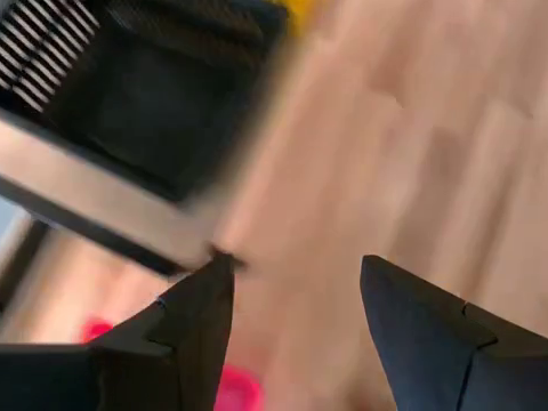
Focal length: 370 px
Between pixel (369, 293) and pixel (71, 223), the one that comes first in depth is pixel (369, 293).
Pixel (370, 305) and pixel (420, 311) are 2.5 centimetres apart.
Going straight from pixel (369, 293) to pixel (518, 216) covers 31.9 centimetres.
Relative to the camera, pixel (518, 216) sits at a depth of 34.5 centimetres.
